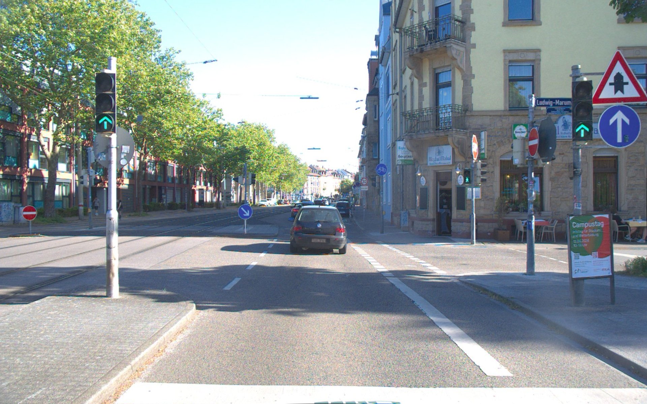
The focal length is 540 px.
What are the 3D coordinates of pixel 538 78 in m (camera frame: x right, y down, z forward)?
(8.69, -4.77, 22.56)

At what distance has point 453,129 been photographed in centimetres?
2321

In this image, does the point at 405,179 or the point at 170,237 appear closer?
the point at 170,237

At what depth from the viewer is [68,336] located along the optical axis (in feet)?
18.6

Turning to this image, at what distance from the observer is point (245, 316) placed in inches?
284

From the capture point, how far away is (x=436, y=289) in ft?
32.2

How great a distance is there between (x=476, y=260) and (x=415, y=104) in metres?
12.6

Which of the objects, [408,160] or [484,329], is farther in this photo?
[408,160]

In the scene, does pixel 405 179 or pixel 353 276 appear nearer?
pixel 353 276

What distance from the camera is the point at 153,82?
41086 mm

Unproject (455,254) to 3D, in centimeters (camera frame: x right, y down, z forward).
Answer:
(385, 162, 1655)

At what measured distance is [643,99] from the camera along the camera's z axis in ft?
25.5

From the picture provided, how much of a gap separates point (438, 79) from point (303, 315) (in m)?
18.9

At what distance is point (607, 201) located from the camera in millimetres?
22864

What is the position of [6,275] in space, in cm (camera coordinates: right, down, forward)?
(-647, 148, 1093)

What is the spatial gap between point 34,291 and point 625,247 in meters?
18.6

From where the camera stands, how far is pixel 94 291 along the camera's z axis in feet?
27.5

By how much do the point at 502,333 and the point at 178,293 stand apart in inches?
190

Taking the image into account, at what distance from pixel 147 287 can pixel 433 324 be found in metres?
4.97

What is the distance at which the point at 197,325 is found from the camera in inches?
263

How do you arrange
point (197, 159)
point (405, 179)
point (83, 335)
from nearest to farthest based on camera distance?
point (83, 335) → point (405, 179) → point (197, 159)

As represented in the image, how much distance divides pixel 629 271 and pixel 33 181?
44.5 metres

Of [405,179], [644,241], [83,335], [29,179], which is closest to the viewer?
[83,335]
